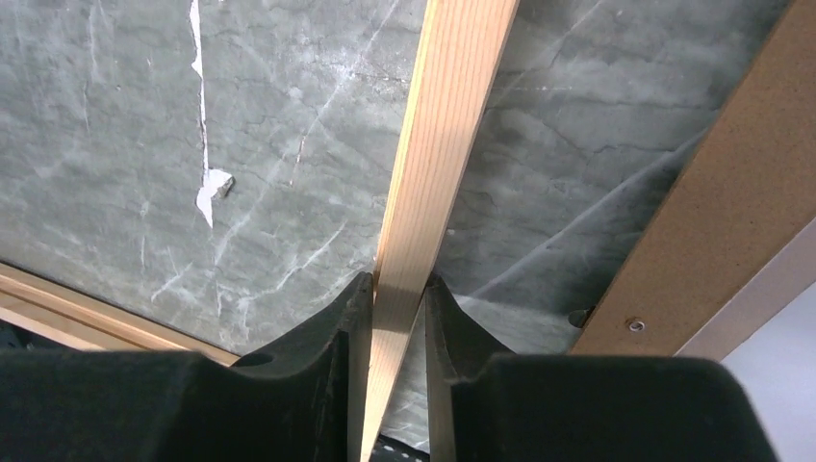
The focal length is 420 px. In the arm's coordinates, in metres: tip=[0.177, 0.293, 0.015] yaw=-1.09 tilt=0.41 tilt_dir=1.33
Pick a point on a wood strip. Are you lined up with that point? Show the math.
Wood strip: pixel (738, 207)
Going straight down, the gripper lands at: (405, 270)
Gap right in the picture ≈ 0.089 m
Gap up in the picture ≈ 0.047 m
Picture right, in the arm's axes = (cos(yaw), sin(yaw)) = (cos(-1.09), sin(-1.09)) = (0.462, -0.887)
Picture up, in the arm's axes = (-sin(yaw), cos(yaw)) = (0.887, 0.462)
Move = gap right × picture right + gap up × picture up = 0.089 × (0.462, -0.887) + 0.047 × (0.887, 0.462) = (0.083, -0.057) m
New position = tip + move = (0.177, 0.293) + (0.083, -0.057) = (0.260, 0.236) m
Distance to move = √(0.083² + (-0.057)²) = 0.101 m
Lined up (within 0.02 m)? 0.101 ≥ 0.02, so no
